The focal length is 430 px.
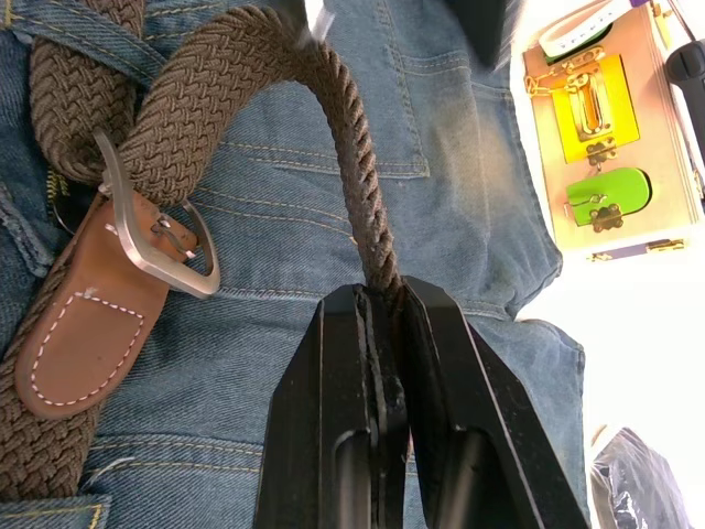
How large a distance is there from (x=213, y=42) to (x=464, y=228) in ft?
0.792

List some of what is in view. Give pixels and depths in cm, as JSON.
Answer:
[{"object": "buckle", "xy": [154, 238], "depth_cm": 12.3}]

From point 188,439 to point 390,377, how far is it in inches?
4.49

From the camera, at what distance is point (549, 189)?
20.94 inches

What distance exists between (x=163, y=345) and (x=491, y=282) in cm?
24.9

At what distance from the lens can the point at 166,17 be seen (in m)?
0.162

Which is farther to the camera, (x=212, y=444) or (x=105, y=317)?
(x=212, y=444)

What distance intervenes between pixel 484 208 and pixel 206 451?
285 mm

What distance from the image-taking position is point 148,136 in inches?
4.77

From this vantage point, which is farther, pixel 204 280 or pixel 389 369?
pixel 204 280

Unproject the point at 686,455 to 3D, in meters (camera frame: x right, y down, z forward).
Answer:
(0.397, 0.231, 0.510)

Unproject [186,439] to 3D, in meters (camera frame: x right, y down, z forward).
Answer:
(-0.057, 0.062, 0.149)

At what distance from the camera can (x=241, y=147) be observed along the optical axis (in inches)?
7.57

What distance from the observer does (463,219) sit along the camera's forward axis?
328mm

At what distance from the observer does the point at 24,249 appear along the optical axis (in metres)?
0.118

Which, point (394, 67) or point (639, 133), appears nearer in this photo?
point (394, 67)

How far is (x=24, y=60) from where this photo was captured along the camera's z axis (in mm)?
126

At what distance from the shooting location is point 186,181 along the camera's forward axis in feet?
0.437
